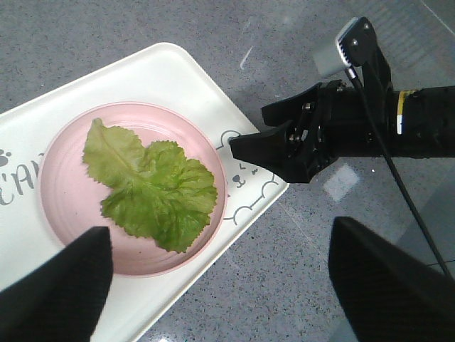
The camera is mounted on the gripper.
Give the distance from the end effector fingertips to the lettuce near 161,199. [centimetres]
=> roughly 26.6 centimetres
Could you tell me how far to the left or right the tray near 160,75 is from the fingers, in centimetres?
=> left 7.2 centimetres
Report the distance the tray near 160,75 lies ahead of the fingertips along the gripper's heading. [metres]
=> roughly 0.370 metres
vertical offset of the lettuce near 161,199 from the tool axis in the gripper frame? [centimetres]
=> down 11.1 centimetres
